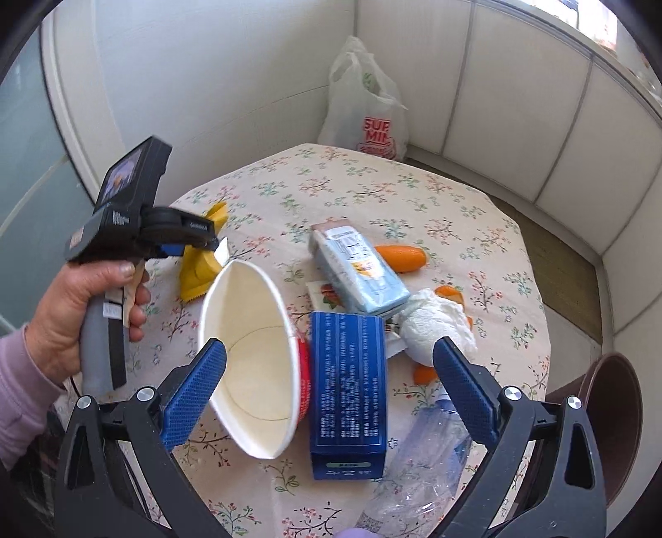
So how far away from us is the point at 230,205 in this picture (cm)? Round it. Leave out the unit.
37

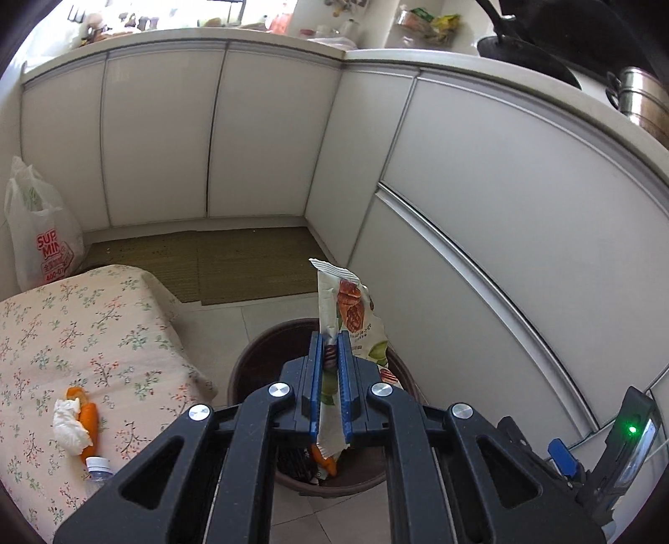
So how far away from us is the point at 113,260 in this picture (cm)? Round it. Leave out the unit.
70

